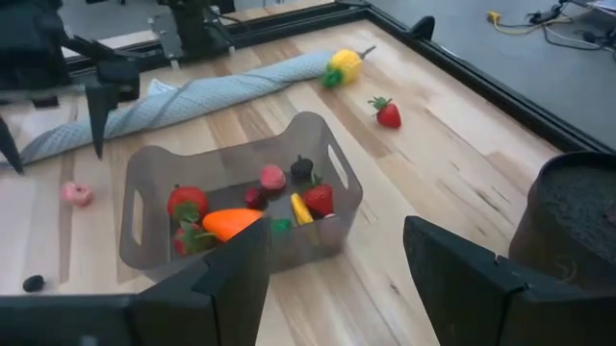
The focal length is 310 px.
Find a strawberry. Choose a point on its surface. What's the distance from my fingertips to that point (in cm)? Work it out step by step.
Where the fingertips would meet: at (339, 228), depth ~ 10.9 cm
Strawberry: at (388, 114), depth ~ 42.4 cm
Ahead = object depth - fingertip depth = 42.4 - 10.9 = 31.5 cm
Right of the fingertips ~ 9.7 cm
Down from the fingertips ~ -10.0 cm
Distance = sqrt(ahead**2 + right**2 + down**2) = sqrt(31.5**2 + 9.7**2 + (-10.0)**2) = 34.4 cm
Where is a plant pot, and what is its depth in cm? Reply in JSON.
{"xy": [563, 243], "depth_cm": 23.2}
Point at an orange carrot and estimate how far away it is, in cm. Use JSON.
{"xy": [225, 221], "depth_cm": 29.9}
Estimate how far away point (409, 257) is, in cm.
10.1
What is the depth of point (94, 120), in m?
0.33
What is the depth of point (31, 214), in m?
0.35
